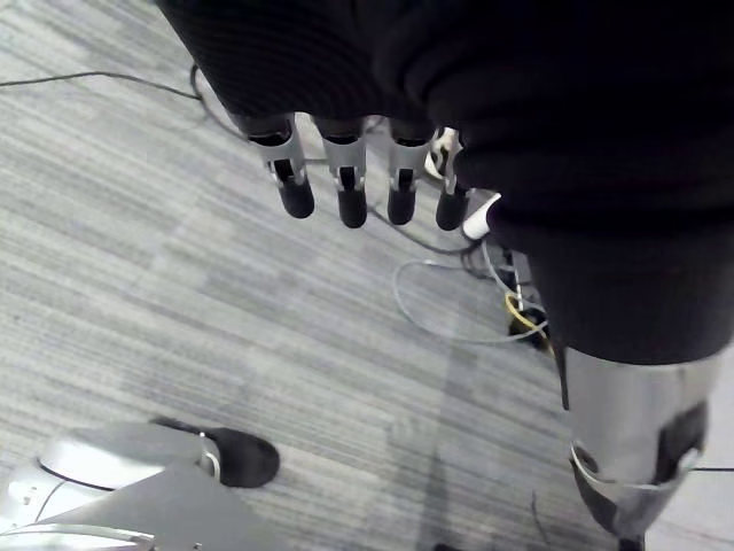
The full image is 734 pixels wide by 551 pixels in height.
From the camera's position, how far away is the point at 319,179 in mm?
761

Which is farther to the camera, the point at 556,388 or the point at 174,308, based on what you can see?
the point at 556,388

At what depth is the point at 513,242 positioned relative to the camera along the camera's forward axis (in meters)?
0.063

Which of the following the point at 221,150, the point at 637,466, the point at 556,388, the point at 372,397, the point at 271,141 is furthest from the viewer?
the point at 556,388

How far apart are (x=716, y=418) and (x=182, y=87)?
4.059 feet

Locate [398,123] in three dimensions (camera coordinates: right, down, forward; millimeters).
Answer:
(7, -52, 110)

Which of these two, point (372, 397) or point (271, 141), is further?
point (372, 397)

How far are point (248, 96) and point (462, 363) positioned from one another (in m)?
0.691

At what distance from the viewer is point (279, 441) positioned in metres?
0.522

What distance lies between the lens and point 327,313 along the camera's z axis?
0.638 m

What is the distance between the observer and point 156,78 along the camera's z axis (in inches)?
27.39

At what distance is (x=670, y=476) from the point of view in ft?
0.274

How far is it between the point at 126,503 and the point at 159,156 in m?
0.641

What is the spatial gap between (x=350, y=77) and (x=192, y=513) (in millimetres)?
228

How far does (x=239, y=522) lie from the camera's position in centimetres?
20.3

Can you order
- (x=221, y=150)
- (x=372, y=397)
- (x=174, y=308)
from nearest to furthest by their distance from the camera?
(x=174, y=308), (x=372, y=397), (x=221, y=150)

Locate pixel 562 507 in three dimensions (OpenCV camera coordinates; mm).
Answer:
(363, 437, 671)

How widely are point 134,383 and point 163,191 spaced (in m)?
0.336

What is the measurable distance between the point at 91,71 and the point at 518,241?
907 mm

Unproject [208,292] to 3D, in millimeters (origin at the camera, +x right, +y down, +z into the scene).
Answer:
(-284, 11, 570)

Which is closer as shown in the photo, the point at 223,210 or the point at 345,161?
the point at 345,161

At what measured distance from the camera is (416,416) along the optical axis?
0.626 m

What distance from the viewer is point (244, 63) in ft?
0.250
